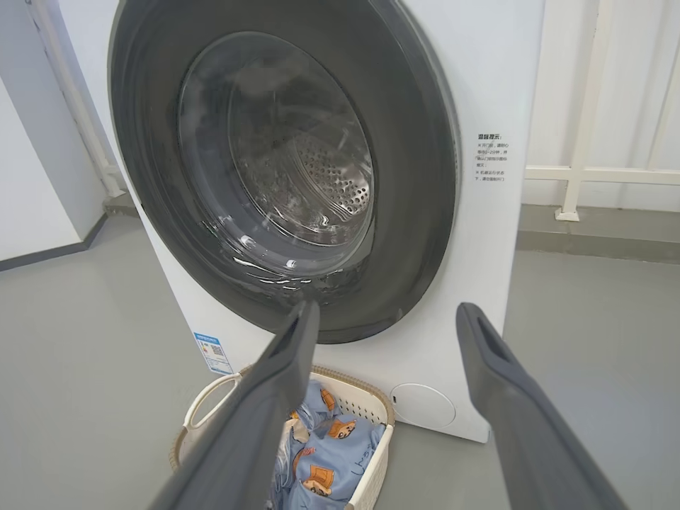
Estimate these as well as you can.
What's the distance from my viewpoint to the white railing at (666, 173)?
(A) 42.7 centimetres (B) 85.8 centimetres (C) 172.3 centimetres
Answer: B
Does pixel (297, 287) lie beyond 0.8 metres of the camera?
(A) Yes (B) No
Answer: B
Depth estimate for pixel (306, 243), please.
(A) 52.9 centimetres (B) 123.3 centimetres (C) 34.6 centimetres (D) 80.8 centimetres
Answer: A
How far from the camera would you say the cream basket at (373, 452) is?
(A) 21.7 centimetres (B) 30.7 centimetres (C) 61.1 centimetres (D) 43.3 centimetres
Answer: D
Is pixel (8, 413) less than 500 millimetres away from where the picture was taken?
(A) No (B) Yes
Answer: A
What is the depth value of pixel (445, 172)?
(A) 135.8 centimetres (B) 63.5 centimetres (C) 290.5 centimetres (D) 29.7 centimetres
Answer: D
